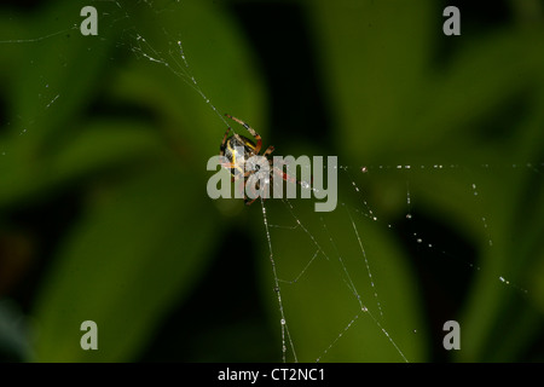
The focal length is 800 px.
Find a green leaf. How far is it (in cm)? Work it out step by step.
Pixel: (125, 269)
Endpoints: (50, 360), (195, 182)
Size in pixels = √((195 - 50)² + (360 - 182)²) = 230 px
Real size ≈ 4.5 cm
Depth = focal length × real size / size in pixels = 800 × 4.5 / 230 = 15.7 cm
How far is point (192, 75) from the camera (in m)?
0.161
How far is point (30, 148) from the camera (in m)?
0.153
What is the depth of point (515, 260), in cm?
15.6
